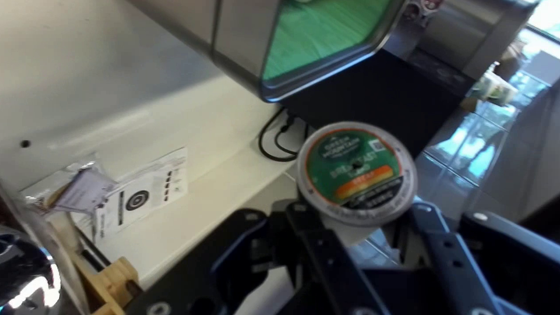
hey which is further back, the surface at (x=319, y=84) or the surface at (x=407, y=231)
surface at (x=319, y=84)
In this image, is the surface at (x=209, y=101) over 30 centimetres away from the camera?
yes
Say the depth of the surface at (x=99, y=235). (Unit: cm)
51.8
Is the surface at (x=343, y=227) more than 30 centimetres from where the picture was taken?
no
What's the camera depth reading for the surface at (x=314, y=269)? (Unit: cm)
8.7
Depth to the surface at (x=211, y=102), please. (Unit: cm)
56.1
